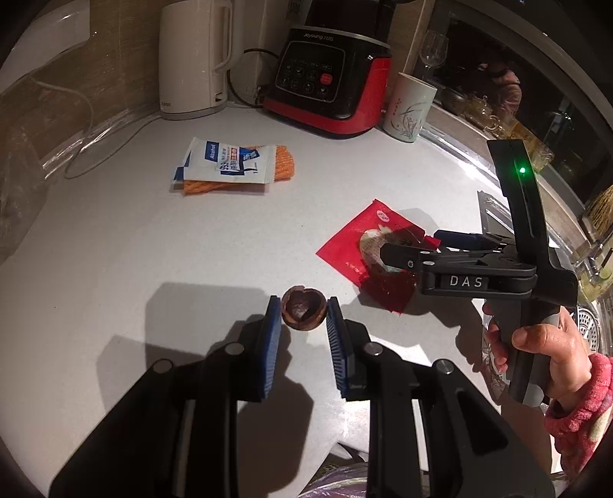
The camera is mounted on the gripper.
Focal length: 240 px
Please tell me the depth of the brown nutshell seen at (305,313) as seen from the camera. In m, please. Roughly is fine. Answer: 0.12 meters
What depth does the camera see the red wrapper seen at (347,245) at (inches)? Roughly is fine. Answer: 9 inches
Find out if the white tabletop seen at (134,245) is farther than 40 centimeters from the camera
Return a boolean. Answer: false
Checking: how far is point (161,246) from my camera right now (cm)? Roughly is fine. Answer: 19 centimeters
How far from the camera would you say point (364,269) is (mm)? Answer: 208 millimeters
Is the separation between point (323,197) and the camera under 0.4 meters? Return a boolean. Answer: true
